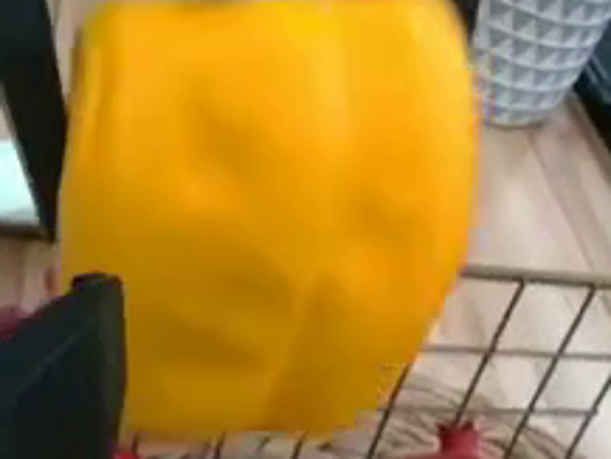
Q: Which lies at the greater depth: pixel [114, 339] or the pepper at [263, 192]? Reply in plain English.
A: That's the pepper at [263, 192].
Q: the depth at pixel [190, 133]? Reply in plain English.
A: Looks like 12.8 cm.
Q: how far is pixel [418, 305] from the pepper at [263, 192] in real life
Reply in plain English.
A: I'd say 3.3 cm.
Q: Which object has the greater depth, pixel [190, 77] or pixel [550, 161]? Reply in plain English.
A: Pixel [550, 161] is farther.
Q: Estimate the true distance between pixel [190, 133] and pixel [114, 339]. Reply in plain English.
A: The distance is about 3.8 cm.
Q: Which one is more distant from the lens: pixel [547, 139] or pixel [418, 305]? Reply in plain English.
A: The more distant is pixel [547, 139].
